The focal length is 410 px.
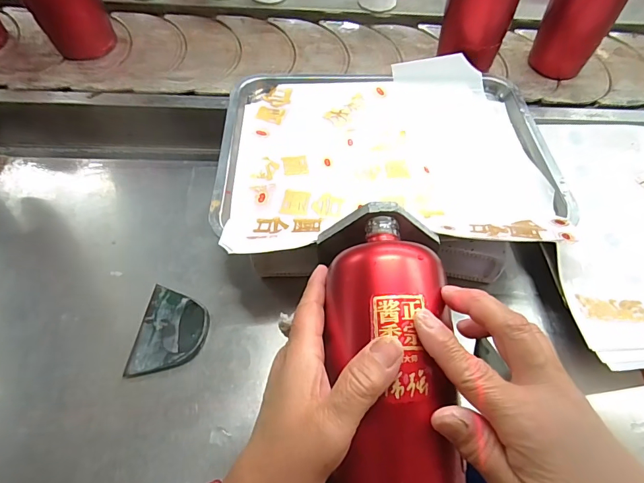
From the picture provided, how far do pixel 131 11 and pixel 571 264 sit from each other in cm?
70.2

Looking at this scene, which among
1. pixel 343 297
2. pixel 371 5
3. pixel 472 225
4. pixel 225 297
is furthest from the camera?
pixel 371 5

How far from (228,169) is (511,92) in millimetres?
351

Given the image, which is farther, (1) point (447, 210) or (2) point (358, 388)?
(1) point (447, 210)

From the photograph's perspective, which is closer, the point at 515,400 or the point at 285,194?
the point at 515,400

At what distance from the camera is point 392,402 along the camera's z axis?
8.60 inches

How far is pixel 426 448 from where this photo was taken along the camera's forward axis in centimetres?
22.1

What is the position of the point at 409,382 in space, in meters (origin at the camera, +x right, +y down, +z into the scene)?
(0.048, 0.077, 0.220)

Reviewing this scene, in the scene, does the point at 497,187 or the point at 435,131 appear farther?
the point at 435,131

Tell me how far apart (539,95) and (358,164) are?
30.4 cm

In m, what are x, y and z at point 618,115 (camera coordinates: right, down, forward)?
(0.389, -0.166, 0.501)

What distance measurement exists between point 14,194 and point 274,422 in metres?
0.454

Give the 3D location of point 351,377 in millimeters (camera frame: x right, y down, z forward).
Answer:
(16, 70, 210)

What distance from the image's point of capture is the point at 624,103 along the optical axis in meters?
0.533

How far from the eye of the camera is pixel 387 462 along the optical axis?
0.222m

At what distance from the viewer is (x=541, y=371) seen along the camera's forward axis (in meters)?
0.203

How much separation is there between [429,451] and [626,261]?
33.6 centimetres

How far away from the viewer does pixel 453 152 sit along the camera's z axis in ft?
1.463

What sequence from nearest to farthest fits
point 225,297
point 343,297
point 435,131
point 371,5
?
point 343,297, point 225,297, point 435,131, point 371,5

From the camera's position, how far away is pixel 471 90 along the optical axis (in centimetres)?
49.8

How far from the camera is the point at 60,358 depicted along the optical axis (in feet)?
1.241

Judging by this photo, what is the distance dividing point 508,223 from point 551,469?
0.235m

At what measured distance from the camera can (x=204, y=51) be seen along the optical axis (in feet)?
1.961
